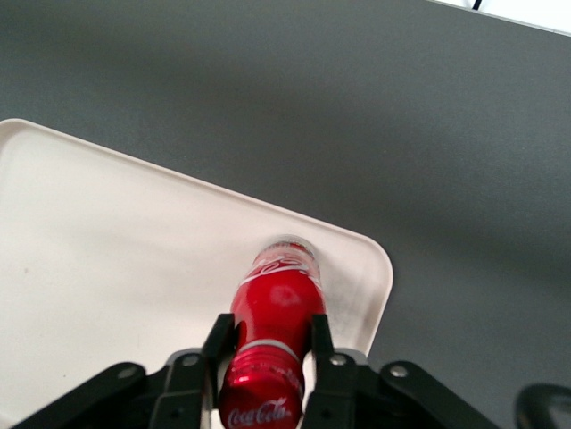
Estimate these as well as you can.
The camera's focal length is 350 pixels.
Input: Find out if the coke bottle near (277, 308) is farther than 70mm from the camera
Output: yes
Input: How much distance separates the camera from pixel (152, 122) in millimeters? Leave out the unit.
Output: 301
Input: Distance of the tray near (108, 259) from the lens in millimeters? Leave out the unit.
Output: 300
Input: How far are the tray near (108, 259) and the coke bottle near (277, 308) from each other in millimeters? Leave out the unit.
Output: 216
